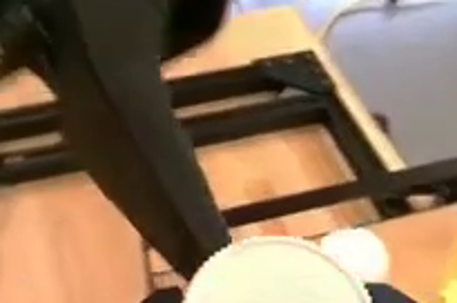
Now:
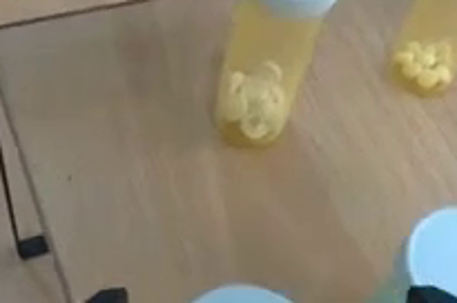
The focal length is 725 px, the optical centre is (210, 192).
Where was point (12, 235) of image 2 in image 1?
out of view
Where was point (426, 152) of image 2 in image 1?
out of view
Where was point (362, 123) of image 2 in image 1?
out of view
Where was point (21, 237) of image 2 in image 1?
out of view
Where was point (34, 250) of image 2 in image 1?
out of view
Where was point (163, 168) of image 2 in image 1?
out of view
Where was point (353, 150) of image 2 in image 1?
out of view
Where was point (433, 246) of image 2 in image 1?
out of view
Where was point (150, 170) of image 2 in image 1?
out of view
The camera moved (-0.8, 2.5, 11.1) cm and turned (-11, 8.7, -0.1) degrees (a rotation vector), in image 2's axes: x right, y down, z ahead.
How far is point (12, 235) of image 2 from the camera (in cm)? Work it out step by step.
Match in image 1: out of view, so can't triangulate
Depth by eye ≈ 35.5 cm
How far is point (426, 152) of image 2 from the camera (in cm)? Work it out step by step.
Match in image 1: out of view, so can't triangulate
Depth by eye ≈ 22.5 cm
